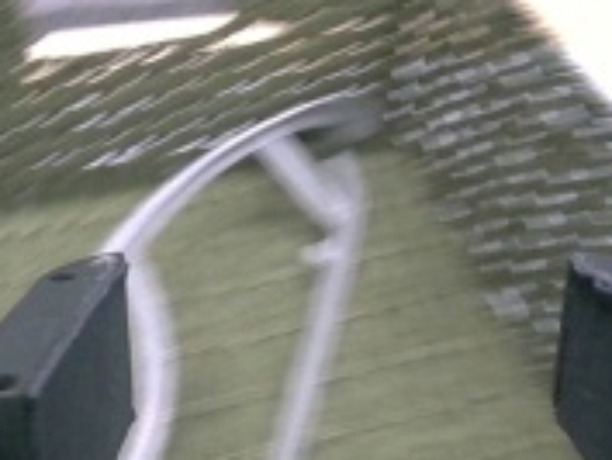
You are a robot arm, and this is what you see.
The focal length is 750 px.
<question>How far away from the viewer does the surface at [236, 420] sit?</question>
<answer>Somewhere near 27.9 centimetres.</answer>
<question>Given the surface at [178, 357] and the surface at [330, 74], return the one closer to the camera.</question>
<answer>Looks like the surface at [178, 357].</answer>
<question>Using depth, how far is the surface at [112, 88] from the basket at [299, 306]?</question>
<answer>Somewhere around 12.6 centimetres.</answer>
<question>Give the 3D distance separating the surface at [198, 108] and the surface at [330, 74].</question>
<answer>About 6.4 centimetres, straight-line.</answer>
